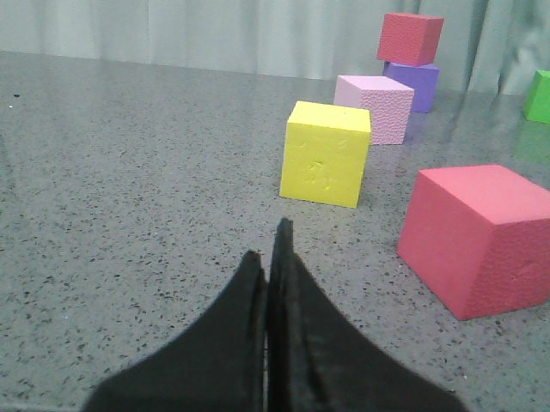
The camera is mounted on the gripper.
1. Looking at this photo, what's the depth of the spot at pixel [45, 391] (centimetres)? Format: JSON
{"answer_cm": 16.5}
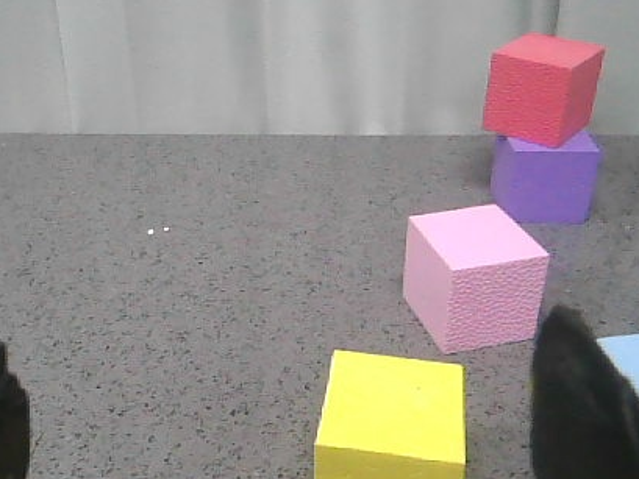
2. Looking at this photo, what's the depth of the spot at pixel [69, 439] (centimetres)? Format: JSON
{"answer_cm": 39.1}
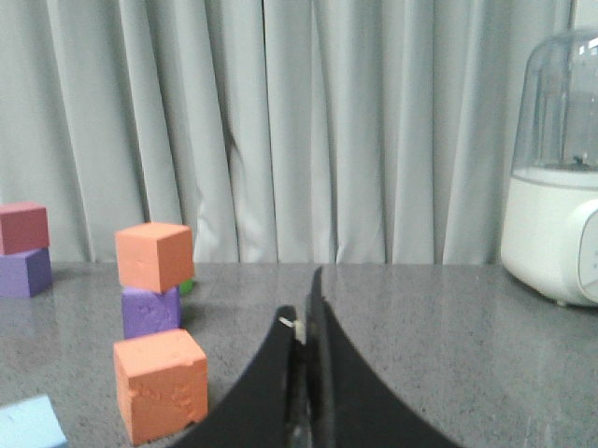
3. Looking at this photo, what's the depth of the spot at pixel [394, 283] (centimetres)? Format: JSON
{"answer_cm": 71.8}
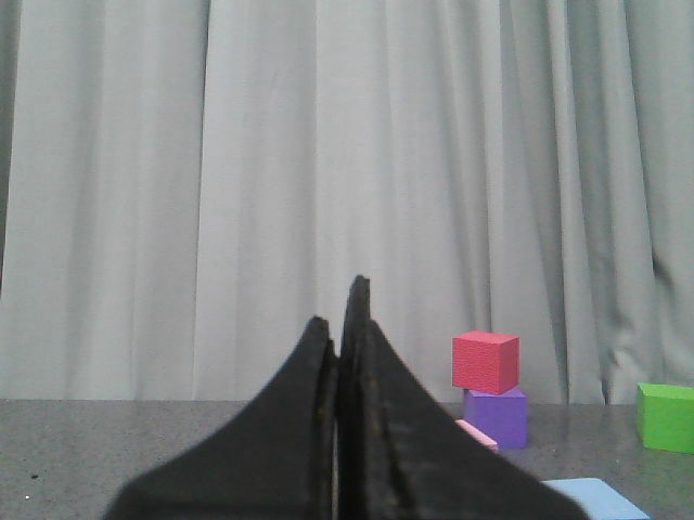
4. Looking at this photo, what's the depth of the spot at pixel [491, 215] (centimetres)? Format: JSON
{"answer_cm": 76.9}
